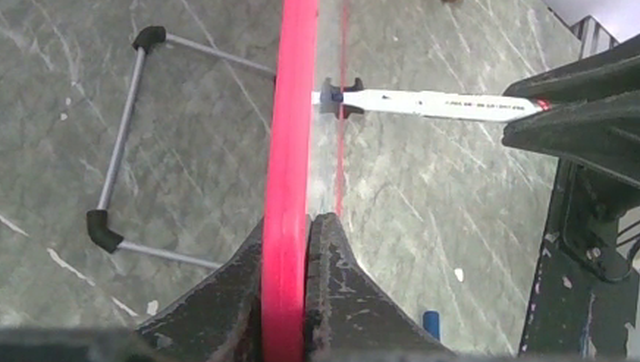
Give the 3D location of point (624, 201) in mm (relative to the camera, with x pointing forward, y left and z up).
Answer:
(602, -291, -19)

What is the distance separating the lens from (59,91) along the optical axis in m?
0.368

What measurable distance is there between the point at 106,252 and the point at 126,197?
0.036 metres

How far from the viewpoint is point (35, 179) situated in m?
0.343

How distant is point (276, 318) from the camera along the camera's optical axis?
0.092 m

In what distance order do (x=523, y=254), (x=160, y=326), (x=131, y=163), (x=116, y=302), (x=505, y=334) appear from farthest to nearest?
(x=523, y=254) → (x=505, y=334) → (x=131, y=163) → (x=116, y=302) → (x=160, y=326)

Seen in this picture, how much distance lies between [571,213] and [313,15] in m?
0.539

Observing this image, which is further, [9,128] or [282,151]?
[9,128]

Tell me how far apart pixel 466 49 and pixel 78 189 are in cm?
41.1

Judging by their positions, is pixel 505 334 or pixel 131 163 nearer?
pixel 131 163

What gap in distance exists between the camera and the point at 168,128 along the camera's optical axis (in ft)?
1.311

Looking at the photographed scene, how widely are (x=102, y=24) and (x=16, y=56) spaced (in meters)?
0.060

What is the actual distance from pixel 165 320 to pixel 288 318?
17 millimetres

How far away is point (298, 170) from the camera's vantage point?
0.102 metres

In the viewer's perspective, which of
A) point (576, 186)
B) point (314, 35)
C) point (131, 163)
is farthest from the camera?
point (576, 186)

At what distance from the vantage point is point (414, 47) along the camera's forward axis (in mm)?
575

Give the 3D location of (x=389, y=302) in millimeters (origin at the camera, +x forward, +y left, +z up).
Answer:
(93, -10, -18)

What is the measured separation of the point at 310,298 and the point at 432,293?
0.390 metres

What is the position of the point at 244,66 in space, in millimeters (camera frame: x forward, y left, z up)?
(453, 54, 82)

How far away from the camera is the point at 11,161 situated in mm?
338

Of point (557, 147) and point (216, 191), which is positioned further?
point (216, 191)

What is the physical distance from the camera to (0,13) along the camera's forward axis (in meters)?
0.367

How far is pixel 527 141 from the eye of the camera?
0.241 metres
